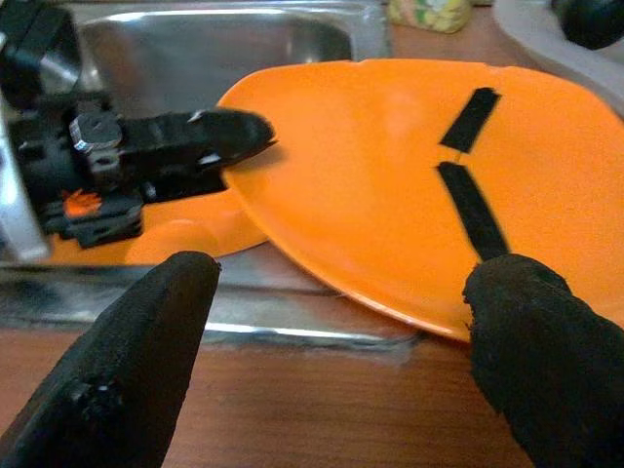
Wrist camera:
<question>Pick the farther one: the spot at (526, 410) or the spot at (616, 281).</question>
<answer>The spot at (616, 281)</answer>
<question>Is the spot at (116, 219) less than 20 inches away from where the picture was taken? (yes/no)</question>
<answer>Yes</answer>
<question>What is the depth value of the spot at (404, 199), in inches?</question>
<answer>7.5 inches</answer>
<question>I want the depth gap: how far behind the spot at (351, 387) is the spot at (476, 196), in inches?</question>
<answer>2.1 inches</answer>
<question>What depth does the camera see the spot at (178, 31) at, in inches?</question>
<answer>17.9 inches</answer>
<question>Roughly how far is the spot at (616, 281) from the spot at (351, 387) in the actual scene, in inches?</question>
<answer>4.3 inches</answer>
